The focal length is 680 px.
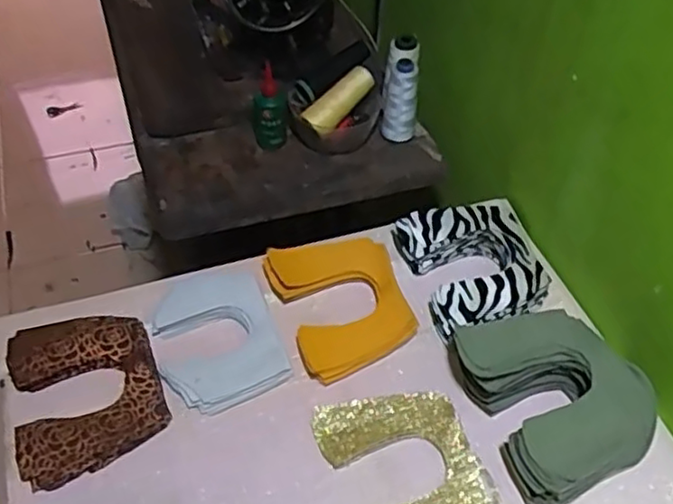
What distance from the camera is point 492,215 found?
786mm

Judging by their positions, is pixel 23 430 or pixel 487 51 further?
pixel 487 51

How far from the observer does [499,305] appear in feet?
2.341

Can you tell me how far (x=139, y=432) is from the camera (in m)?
0.642

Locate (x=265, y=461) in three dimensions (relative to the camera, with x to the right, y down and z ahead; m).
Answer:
(-0.068, 0.198, 0.643)

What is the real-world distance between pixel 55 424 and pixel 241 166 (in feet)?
1.355

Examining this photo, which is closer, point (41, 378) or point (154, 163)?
point (41, 378)

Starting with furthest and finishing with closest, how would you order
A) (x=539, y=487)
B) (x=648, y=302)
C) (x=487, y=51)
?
(x=487, y=51), (x=648, y=302), (x=539, y=487)

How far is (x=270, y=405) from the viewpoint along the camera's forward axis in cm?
67.6

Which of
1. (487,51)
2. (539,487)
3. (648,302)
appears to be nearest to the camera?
(539,487)

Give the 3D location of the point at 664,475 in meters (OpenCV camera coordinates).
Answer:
(0.312, 0.213, 0.635)

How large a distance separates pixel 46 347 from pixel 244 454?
0.228 metres

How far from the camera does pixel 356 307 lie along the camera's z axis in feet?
2.550

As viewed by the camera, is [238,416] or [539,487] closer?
[539,487]

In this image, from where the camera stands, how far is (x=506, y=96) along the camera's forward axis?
2.836ft

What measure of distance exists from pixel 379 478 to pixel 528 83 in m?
0.493

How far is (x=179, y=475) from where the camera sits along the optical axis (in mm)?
633

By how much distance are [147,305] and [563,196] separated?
0.478 metres

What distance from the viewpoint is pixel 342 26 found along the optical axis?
1110mm

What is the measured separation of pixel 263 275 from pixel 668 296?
41.3 cm

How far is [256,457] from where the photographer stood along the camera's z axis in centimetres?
64.6

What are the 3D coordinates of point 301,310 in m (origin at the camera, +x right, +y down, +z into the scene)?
(-0.039, 0.066, 0.766)

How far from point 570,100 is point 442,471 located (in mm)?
410
